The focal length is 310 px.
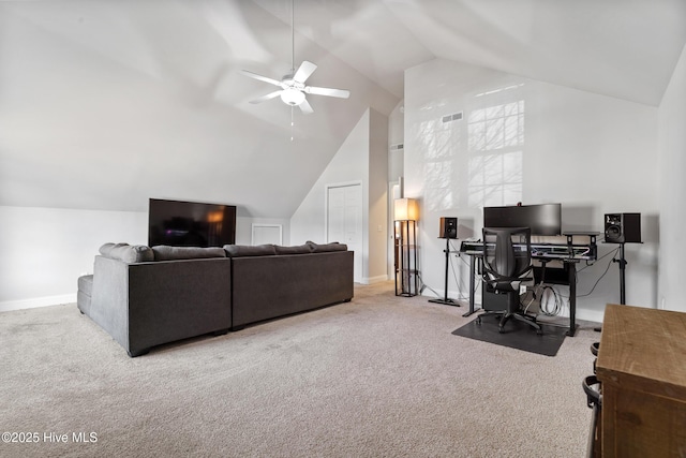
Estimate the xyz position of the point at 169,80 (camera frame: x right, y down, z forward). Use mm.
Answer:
(-2253, -1925, 4070)

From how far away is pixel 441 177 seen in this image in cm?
509

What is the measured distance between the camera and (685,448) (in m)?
0.54

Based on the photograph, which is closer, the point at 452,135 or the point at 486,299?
the point at 486,299

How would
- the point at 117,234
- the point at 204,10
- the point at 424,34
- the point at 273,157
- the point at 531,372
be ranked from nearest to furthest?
the point at 531,372 → the point at 204,10 → the point at 424,34 → the point at 117,234 → the point at 273,157

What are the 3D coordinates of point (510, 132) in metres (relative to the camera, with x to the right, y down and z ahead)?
(2.36, -1.36, 4.40)

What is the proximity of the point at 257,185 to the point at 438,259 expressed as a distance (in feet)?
12.5

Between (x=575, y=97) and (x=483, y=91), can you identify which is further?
(x=483, y=91)

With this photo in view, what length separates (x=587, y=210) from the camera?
3.84 metres

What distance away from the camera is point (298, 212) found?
7.63 metres

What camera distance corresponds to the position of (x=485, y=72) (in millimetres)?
4652

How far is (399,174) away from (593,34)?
447 centimetres

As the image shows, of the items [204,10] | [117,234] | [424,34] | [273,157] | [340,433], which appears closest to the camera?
[340,433]

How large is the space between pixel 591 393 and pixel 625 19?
244cm

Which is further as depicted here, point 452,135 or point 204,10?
point 452,135

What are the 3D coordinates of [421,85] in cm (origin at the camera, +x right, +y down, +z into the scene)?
(135, -246, 536)

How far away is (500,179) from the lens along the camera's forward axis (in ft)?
14.7

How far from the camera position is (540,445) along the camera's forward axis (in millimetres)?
1536

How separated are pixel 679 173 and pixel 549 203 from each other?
1.72 m

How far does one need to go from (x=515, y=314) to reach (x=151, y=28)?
514 centimetres

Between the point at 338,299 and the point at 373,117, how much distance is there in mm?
4034

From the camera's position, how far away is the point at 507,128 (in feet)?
14.5

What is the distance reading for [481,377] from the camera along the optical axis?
2264mm
